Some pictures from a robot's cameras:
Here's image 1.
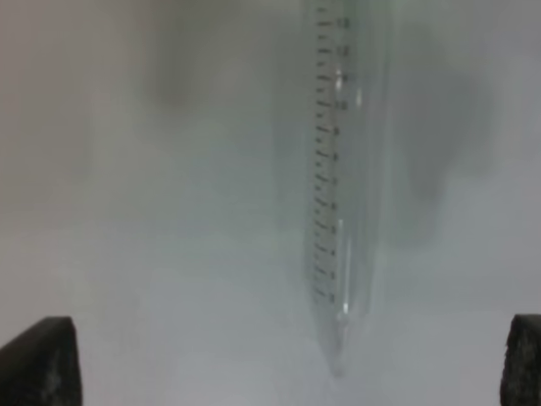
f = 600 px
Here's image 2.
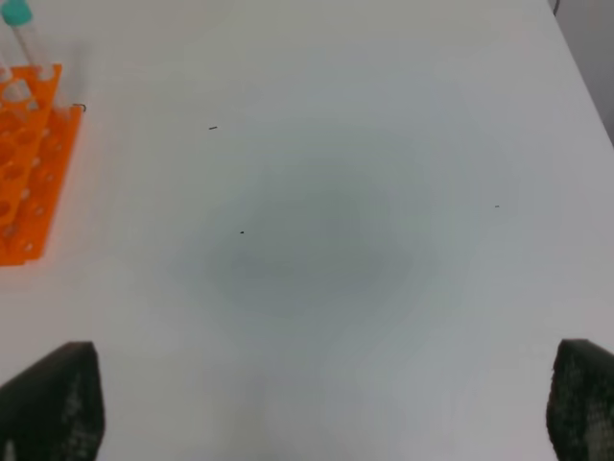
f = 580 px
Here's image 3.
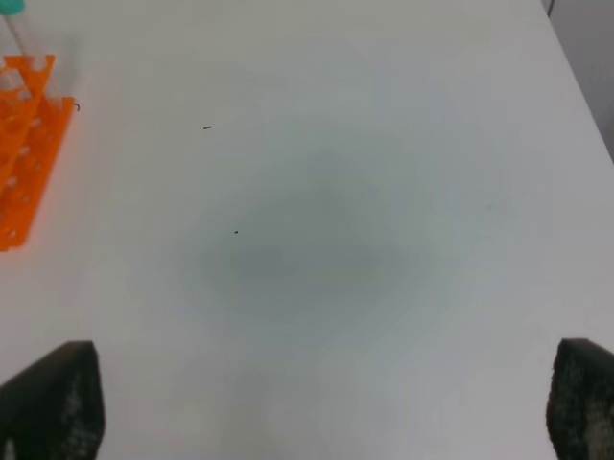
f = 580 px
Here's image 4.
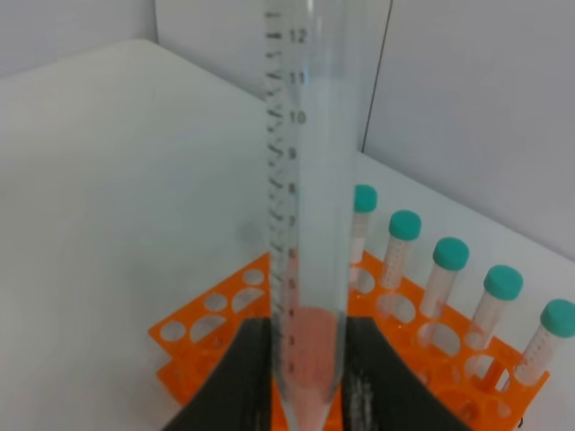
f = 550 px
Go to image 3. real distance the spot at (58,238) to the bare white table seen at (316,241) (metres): 0.20
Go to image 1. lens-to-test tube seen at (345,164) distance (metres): 0.16
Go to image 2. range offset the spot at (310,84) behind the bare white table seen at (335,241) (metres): 0.11
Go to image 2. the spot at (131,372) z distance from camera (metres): 0.39
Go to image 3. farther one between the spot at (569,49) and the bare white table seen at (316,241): spot at (569,49)
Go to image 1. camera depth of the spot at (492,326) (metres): 0.17
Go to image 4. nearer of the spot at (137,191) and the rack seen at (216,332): rack seen at (216,332)
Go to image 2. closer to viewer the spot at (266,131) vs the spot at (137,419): spot at (137,419)
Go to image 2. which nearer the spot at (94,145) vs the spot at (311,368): spot at (311,368)
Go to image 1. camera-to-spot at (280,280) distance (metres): 0.17
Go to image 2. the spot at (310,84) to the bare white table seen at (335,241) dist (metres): 0.19
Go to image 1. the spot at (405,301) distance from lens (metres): 0.17
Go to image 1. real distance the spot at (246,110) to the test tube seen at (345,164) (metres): 0.03
